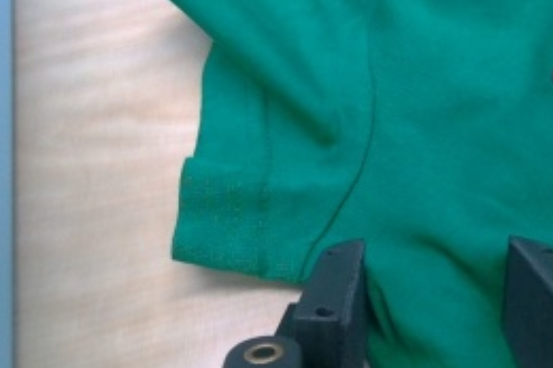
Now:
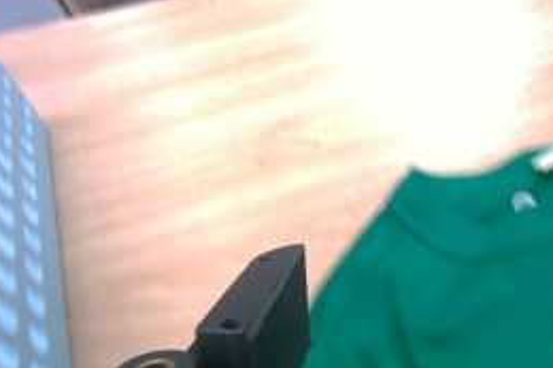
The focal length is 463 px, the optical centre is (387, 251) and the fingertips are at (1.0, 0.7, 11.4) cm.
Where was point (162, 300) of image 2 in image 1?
[130, 134]
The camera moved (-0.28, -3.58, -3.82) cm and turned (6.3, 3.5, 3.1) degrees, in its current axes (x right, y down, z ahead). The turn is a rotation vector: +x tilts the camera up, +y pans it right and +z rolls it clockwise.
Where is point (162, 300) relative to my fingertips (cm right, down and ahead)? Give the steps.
Same point in image 1: (130, 134)
Lens distortion: small
Corrected for the turn = (130, 134) rotated by (-6.3, -3.5, -3.1) degrees = (93, 199)
Parallax in y = 199 - 300 = -101 px
Pixels from centre = 199 - 251 = -52 px
Depth = (focal length * move down - pixels from centre * move ahead) / parallax = (463 * (-3.58) - (-52) * (-3.82)) / (-101) = (-1657.54 - 198.64) / (-101) = -1856.18 / (-101) = 18.4 cm
Right of the camera = (x - centre x) * depth / focal length = (162 - 387) * 18.4 / 463 = -8.9 cm
Down from the camera = (y - centre y) * depth / focal length = (300 - 251) * 18.4 / 463 = 1.9 cm
Offset = (right, down, depth) - fingertips = (-8.9, 1.9, 18.4) - (1.0, 0.7, 11.4) = (-9.9, 1.2, 7.0) cm
Would closing now pinch that exact spot? no
